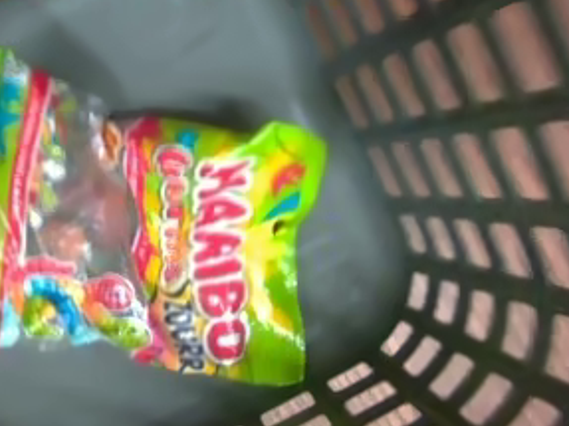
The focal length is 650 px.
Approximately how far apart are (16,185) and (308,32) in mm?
148

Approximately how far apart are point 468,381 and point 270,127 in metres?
0.129

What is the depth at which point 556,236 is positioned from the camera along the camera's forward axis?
22.3 centimetres

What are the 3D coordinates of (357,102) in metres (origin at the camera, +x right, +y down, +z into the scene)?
(0.030, -0.048, 0.297)

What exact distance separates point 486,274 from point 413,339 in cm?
5.5

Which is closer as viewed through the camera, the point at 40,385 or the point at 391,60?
the point at 391,60

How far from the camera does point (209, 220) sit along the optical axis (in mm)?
285

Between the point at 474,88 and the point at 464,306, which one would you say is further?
the point at 464,306

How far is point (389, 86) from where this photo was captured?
26.7cm

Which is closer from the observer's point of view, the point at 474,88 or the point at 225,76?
the point at 474,88

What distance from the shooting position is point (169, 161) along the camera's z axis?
0.279 metres

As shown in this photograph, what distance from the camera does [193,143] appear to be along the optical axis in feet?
0.922

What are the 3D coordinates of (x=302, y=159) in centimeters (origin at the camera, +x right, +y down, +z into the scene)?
(0.6, -2.3, 28.8)

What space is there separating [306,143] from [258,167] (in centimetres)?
2.3

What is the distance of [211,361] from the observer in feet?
0.973

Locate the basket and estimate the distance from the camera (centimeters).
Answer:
(548, 127), 20.1 centimeters

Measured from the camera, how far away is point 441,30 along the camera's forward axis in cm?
22.1

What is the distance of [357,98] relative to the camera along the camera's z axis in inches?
11.61

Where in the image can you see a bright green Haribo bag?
(135, 222)
